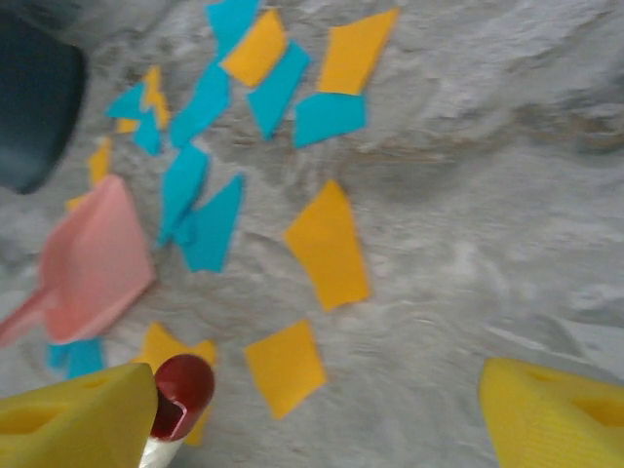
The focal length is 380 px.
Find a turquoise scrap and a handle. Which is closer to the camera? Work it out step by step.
Turquoise scrap: at (269, 99), depth ≈ 29.8 cm
Handle: at (26, 316), depth ≈ 38.0 cm
Compare the depths: 29.8 < 38.0
Answer: turquoise scrap
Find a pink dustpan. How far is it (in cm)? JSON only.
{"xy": [96, 268], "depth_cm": 39.2}
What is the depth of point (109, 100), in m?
0.460
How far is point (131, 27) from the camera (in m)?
0.470
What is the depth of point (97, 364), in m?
0.355
